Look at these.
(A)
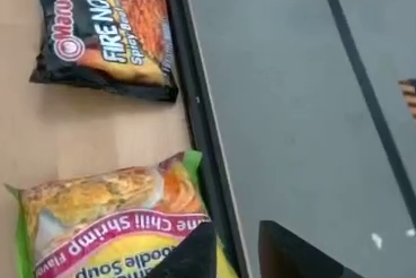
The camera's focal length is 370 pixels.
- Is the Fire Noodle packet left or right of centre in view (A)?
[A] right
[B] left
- [B]
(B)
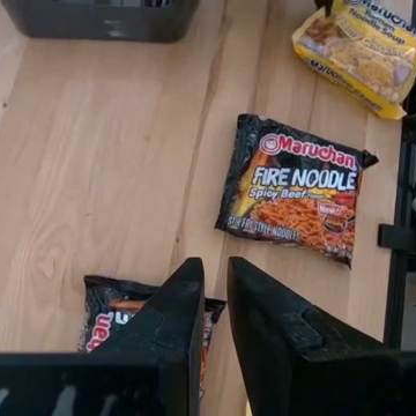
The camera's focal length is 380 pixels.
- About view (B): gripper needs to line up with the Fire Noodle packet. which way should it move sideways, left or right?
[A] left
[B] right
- [B]
